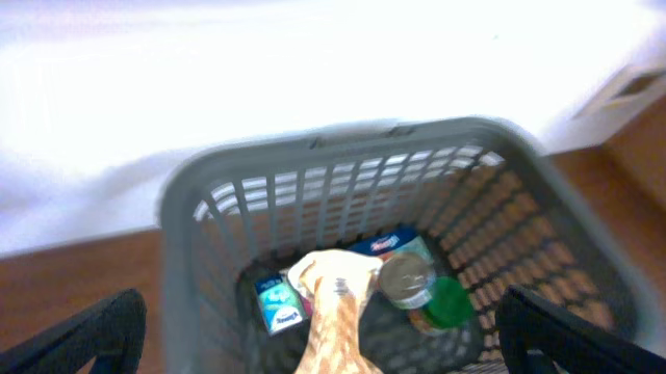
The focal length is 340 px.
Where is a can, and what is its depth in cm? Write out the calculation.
Pixel: (406, 281)
Edge pixels: (387, 261), (428, 301)
Size in the image = √((428 - 387)² + (301 - 261)²) = 57 px
Physical size ≈ 7.7 cm
Depth = focal length × physical size / size in the image = 340 × 7.7 / 57 = 45.9 cm
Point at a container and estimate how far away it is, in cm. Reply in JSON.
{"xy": [281, 197], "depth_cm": 42.0}
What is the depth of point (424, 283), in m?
0.47
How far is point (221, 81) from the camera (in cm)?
38.7
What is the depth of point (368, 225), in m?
0.54
